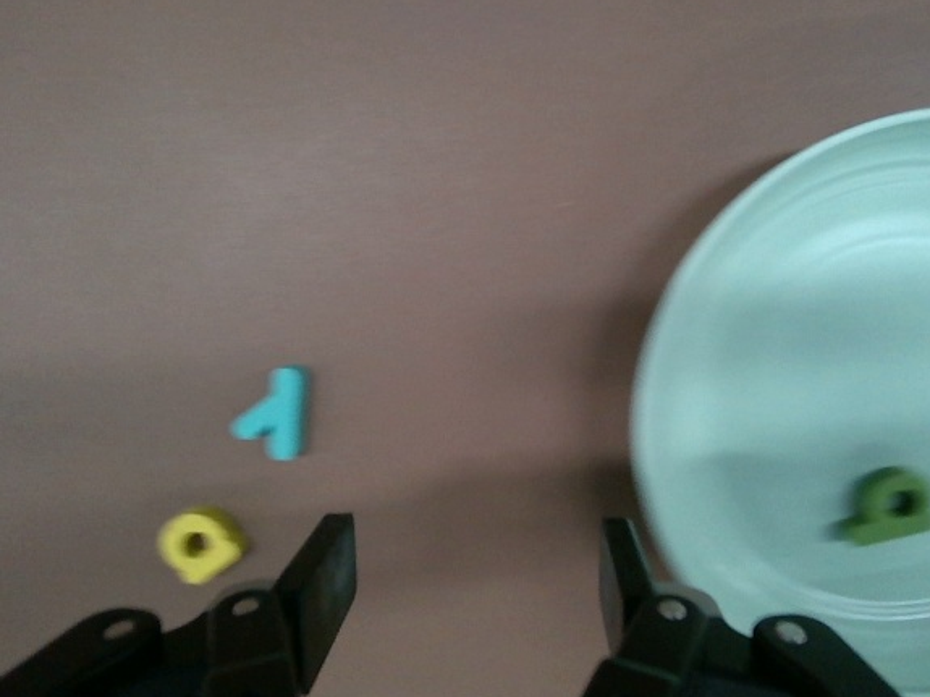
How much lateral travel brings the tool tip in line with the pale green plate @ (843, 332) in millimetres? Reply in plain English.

It's 124 millimeters right.

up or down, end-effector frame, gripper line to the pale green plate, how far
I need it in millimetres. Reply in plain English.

About 49 millimeters up.

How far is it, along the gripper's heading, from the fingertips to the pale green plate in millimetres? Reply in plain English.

60 millimeters or so.

